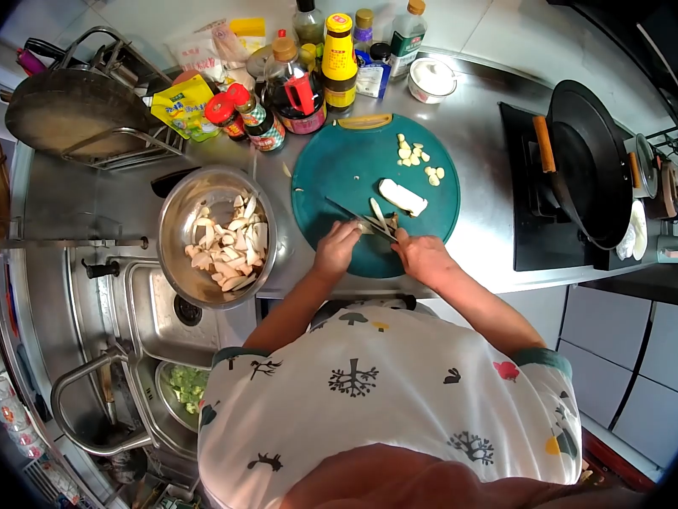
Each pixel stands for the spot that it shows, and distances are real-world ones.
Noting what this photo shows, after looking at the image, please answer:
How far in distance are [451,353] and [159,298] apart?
809mm

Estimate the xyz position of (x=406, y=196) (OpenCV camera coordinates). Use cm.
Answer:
(13.4, -11.3, 49.5)

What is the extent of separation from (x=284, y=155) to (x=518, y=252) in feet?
1.974

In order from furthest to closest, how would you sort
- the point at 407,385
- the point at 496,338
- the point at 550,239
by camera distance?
the point at 550,239 > the point at 496,338 > the point at 407,385

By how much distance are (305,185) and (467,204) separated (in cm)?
36.2

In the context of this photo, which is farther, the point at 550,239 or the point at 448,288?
the point at 550,239

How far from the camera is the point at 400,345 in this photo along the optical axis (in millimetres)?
277

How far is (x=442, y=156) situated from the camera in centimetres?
51.4

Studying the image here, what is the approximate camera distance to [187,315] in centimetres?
68.8

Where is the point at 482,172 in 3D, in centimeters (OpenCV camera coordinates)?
(33.7, -18.7, 52.0)

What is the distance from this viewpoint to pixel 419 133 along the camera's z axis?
1.670ft

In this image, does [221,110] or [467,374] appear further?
[221,110]

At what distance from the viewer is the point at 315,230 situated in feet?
1.764

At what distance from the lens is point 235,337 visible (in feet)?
1.818

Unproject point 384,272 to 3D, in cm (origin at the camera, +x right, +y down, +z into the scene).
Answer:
(9.5, 3.8, 53.9)

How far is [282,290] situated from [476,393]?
0.486m

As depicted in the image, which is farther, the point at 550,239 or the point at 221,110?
the point at 550,239

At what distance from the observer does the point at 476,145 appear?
519 millimetres

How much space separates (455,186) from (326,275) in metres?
0.343

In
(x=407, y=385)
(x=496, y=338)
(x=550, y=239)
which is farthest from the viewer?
(x=550, y=239)

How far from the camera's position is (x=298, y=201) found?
0.530 meters

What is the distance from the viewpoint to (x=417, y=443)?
165 millimetres

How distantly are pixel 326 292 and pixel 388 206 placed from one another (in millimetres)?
215
